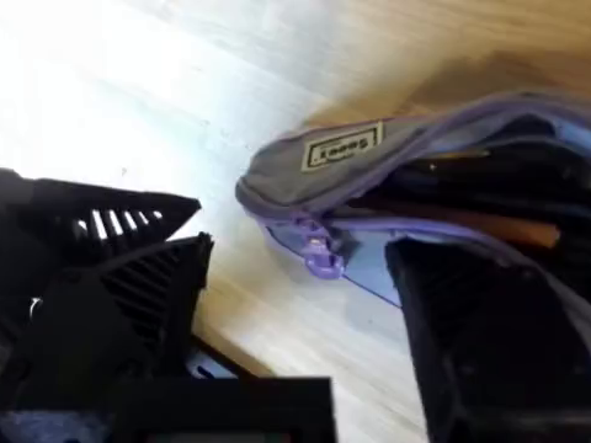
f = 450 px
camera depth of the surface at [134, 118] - 314 mm
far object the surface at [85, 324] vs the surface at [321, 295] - The surface at [321, 295]
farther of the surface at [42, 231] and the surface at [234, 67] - The surface at [234, 67]
